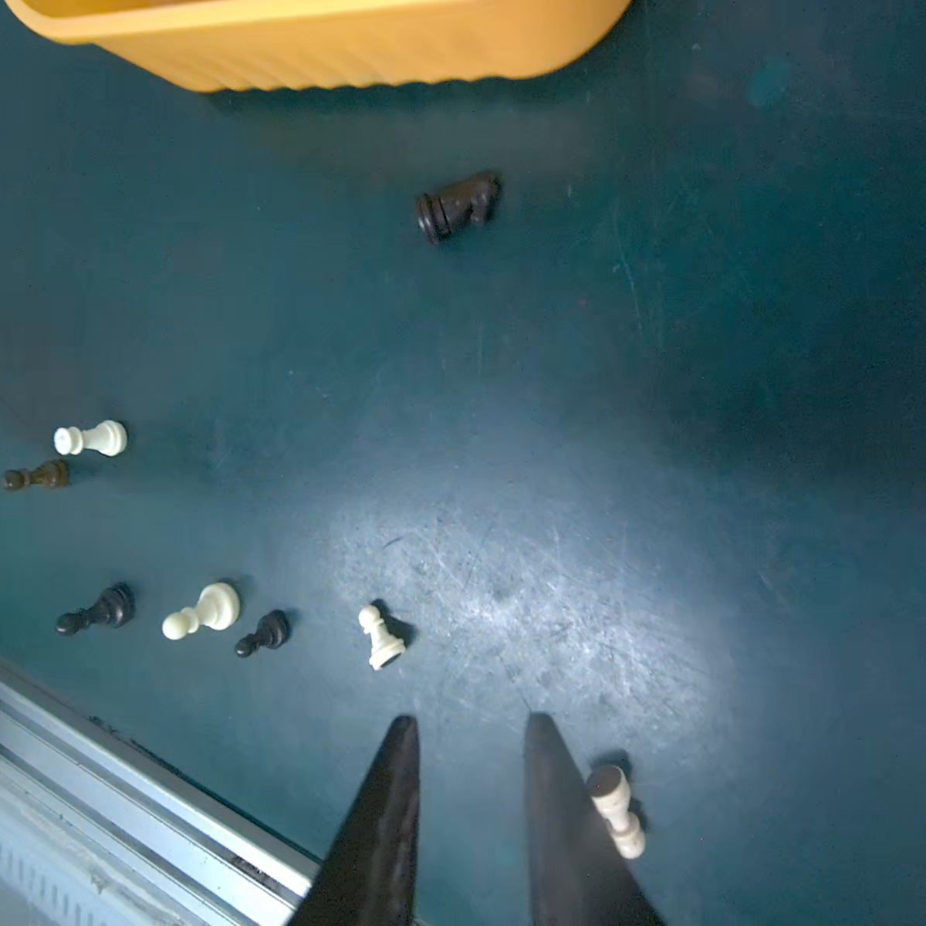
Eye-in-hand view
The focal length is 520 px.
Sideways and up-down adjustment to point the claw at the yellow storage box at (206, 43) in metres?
0.087 m to the left; 0.127 m up
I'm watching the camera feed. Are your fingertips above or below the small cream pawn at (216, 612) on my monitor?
Below
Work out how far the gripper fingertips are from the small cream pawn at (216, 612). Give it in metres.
Around 0.200 m
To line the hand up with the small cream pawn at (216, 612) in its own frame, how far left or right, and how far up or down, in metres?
0.118 m to the left; 0.090 m down
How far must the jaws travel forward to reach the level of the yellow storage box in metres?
Around 0.157 m
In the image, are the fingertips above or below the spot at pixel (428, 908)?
Above
